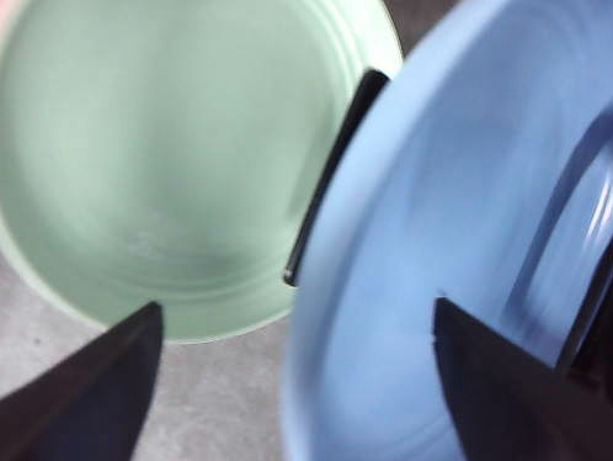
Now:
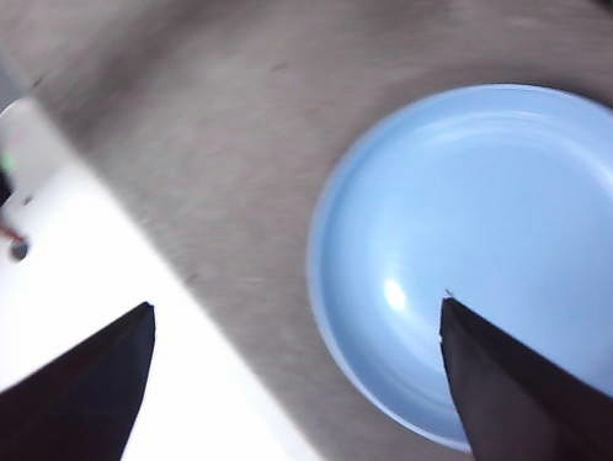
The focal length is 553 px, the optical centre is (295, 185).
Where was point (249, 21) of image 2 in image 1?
[9, 304]
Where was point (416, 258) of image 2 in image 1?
out of view
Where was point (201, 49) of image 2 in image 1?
out of view
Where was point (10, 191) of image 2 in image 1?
out of view
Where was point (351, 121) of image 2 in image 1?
hidden
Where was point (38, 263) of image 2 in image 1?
out of view
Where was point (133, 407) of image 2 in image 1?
on the gripper
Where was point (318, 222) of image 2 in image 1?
out of view
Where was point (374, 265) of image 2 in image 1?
out of view
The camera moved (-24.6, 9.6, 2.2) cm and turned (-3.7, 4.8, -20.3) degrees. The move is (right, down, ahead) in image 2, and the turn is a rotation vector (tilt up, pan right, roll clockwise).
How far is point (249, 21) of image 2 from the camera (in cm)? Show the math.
Same point in image 1: (9, 304)
Lens distortion: small
Without the rotation = (9, 304) rotated by (3.7, -4.8, 20.3) degrees = (-69, 154)
Disparity in x = -69 - 249 = -318 px
Pixels from centre = -69 - 295 = -364 px
Depth = (focal length * move right - pixels from centre * move ahead) / disparity = (553 * (-24.6) - (-364) * 2.2) / (-318) = (-13603.8 - (-800.8)) / (-318) = -12803 / (-318) = 40.3 cm
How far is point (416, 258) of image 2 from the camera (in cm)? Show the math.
Same point in image 1: out of view, so can't triangulate
Depth by eye ≈ 33.3 cm
